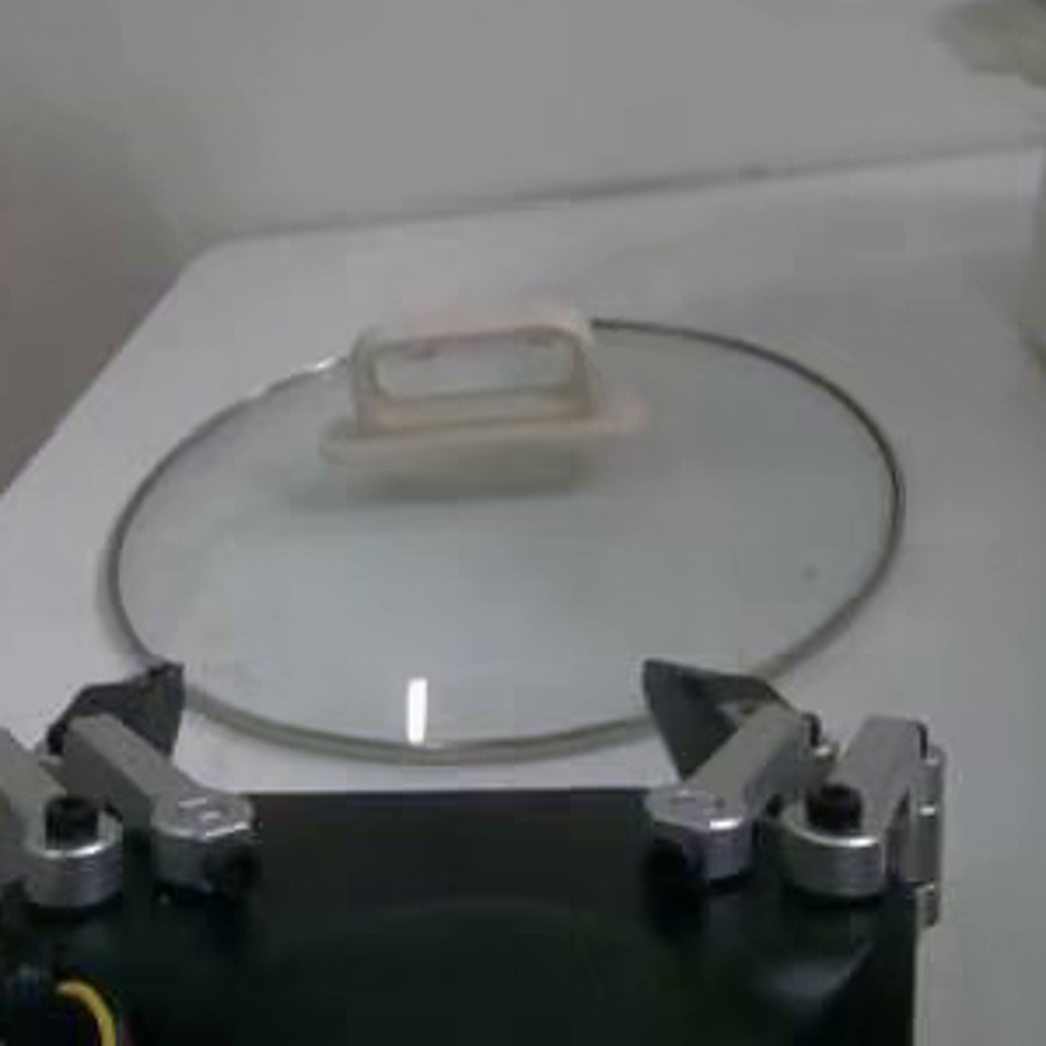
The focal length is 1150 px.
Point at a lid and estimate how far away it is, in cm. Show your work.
Pixel: (512, 509)
Endpoints: (108, 574), (898, 491)
Size in pixels = √((898 − 108)² + (574 − 491)²) = 794 px
Actual size ≈ 27.4 cm
Distance from the camera = focal length × actual size ÷ size in pixels = 1150 × 27.4 ÷ 794 = 39.7 cm
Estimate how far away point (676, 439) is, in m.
0.436
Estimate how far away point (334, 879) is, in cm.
16.2
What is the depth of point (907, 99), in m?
0.679
